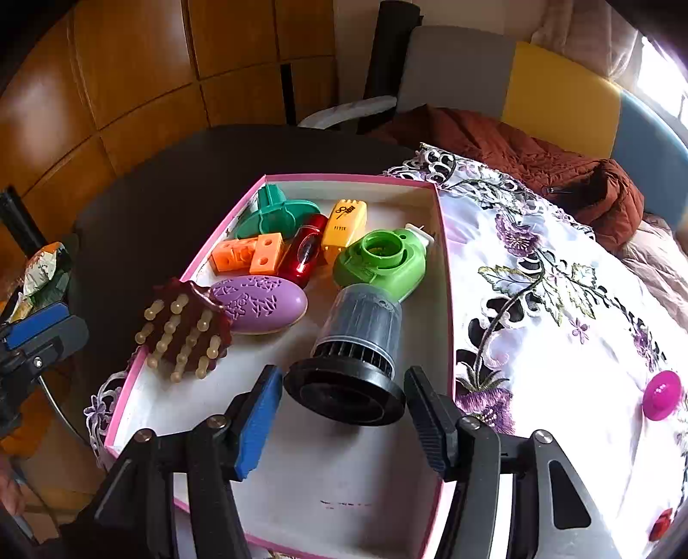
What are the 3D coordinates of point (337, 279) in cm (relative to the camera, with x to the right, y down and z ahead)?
(-0.3, -1.4, 17.1)

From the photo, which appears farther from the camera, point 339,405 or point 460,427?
point 339,405

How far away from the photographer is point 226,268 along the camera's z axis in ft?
0.676

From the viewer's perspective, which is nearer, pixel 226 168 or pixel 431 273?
pixel 431 273

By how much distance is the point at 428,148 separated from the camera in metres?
0.306

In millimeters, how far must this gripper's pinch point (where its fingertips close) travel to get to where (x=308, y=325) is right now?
57

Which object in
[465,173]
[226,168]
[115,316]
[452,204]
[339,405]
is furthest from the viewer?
[226,168]

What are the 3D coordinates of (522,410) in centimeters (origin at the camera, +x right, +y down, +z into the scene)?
(11.8, 7.2, 13.3)

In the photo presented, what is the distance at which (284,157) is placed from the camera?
0.364 metres

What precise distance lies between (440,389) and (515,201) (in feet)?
0.945

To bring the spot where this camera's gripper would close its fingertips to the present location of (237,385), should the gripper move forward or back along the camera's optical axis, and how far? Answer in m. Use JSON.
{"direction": "forward", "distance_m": 0.023}

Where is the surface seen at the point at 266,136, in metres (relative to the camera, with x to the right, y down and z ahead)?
(-0.154, -0.334, 0.447)

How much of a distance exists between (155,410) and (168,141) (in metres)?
0.894

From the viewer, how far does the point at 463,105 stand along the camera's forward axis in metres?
0.603

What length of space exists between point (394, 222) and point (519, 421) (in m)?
0.199

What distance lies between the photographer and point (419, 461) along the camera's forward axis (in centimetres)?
12.2

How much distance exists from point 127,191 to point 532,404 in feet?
2.356

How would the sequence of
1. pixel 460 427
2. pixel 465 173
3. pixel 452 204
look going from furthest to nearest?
1. pixel 465 173
2. pixel 452 204
3. pixel 460 427

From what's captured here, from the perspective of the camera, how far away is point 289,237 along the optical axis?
0.221 meters

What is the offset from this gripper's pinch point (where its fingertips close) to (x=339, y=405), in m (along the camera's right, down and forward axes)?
(-0.002, 0.014, -0.008)

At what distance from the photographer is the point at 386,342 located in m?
0.119

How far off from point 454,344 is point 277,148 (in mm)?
428

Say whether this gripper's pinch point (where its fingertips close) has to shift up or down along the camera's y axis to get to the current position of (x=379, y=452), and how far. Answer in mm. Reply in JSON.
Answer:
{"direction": "down", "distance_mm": 46}

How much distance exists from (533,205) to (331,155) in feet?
0.990

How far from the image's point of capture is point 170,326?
12.1 cm

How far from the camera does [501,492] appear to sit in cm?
10.4

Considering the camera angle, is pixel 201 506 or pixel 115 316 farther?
pixel 115 316
